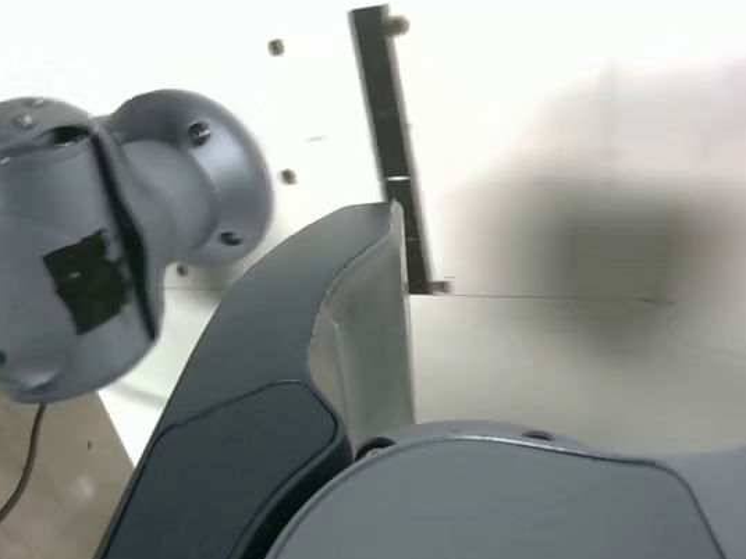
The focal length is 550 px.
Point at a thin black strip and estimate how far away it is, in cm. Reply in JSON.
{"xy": [376, 56], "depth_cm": 25.3}
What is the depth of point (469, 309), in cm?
30.2
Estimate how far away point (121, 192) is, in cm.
23.1
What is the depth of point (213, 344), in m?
0.08
